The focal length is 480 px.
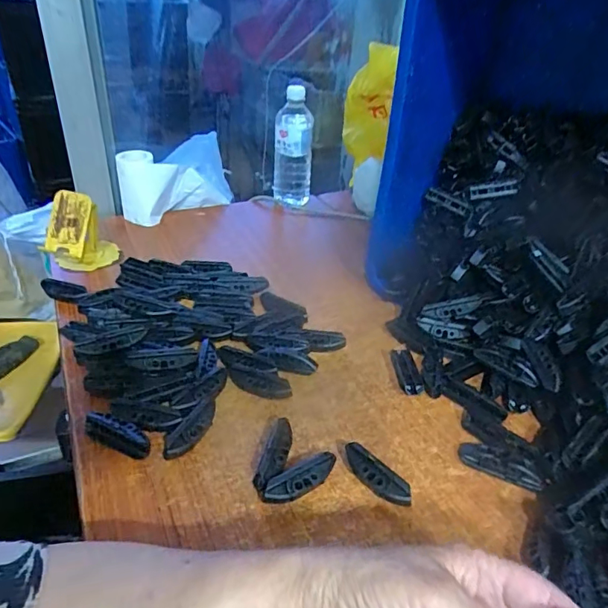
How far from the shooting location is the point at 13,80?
173.6 cm

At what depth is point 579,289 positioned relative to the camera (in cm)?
56.0

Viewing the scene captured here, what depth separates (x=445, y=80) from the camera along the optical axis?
25.86 inches

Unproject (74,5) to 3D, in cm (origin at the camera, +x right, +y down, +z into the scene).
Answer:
(-29.9, -39.0, 63.3)

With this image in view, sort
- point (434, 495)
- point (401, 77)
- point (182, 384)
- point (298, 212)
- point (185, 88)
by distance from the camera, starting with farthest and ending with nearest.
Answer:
point (185, 88) → point (298, 212) → point (401, 77) → point (182, 384) → point (434, 495)

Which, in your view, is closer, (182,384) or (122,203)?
(182,384)

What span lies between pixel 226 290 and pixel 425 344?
266mm

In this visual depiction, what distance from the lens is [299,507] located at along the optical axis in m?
0.400

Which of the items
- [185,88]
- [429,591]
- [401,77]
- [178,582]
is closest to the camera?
[429,591]

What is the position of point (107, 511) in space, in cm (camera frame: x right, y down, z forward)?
(-15.7, 16.6, 38.8)

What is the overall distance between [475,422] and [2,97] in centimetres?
273.0

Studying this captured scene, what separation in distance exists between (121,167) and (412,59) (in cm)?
51.1

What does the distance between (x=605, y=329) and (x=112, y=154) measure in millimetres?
757

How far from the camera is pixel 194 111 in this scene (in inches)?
87.27

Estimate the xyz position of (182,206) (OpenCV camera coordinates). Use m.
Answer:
(-0.227, -0.182, 0.901)

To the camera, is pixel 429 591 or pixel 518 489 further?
pixel 518 489

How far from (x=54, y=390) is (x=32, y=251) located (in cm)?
44.5

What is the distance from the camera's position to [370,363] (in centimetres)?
56.3

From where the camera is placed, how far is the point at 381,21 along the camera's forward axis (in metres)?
1.565

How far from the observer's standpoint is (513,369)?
0.523 m

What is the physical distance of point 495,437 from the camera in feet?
1.535

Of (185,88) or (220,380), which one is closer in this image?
(220,380)

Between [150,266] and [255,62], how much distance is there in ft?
5.403
